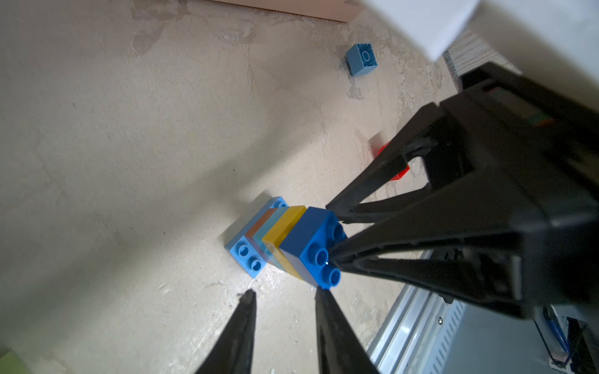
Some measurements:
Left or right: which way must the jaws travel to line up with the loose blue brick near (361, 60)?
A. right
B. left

A

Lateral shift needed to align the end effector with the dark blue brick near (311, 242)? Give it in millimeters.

12 mm to the right

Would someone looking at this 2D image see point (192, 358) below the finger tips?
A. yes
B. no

A

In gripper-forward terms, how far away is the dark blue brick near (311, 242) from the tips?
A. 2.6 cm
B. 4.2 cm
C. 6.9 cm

A

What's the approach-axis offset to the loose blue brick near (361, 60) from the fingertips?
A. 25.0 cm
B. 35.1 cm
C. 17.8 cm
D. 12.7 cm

A

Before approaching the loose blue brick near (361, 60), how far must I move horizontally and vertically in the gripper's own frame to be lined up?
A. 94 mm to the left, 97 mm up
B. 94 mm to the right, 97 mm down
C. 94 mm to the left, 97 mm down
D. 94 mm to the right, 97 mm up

D

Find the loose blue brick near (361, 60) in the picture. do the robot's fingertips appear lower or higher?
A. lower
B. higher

A

